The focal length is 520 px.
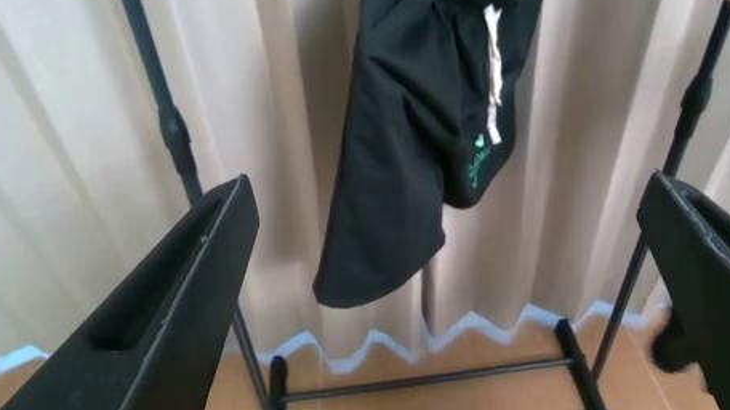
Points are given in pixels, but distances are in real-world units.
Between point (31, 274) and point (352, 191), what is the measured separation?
37.22 inches

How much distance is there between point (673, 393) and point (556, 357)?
284 mm

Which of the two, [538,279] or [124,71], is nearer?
[124,71]

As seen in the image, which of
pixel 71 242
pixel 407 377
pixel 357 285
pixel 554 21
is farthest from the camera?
pixel 407 377

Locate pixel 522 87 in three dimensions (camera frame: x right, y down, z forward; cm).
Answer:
(27.5, -20.6, 89.6)

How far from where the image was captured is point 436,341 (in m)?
1.353

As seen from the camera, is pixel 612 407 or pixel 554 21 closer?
pixel 554 21

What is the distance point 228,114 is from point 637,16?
0.700 metres

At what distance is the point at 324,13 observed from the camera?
2.589ft

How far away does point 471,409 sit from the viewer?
121.5 cm

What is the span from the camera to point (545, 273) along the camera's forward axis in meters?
1.296

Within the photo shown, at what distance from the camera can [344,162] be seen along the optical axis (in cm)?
53.5

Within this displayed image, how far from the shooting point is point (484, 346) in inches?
53.09

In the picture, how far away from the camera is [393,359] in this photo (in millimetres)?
1340

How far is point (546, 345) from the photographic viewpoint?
1332 millimetres

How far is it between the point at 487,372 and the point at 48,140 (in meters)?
1.050

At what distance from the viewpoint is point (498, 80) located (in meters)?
0.616

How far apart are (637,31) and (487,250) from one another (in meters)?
0.566

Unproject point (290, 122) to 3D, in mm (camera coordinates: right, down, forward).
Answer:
(-126, -142, 918)

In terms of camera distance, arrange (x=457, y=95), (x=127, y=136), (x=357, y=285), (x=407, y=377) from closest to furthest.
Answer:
1. (x=457, y=95)
2. (x=357, y=285)
3. (x=127, y=136)
4. (x=407, y=377)

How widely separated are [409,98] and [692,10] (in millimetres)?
710

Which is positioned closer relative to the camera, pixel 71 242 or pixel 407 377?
pixel 71 242

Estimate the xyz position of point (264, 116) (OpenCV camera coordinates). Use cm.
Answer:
(-16.9, -15.2, 91.7)
